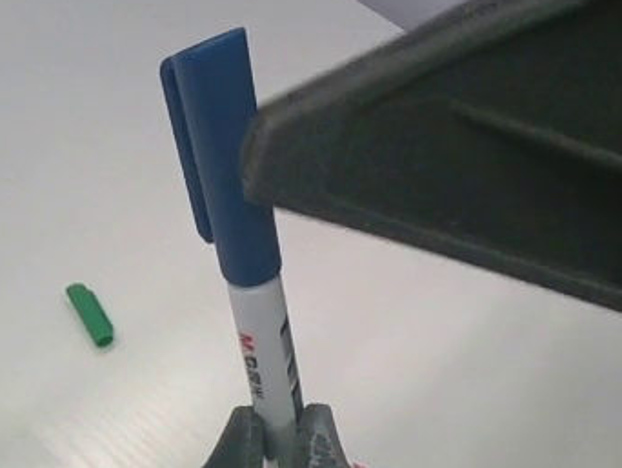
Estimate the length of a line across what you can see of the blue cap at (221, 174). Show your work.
True size ≈ 4.1 cm
Edge pixels: (201, 44), (239, 285)
Size in the image = √((239 - 201)² + (285 - 44)²) = 244 px
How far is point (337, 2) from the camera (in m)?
0.709
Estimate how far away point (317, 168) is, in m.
0.112
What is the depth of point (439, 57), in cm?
11.1
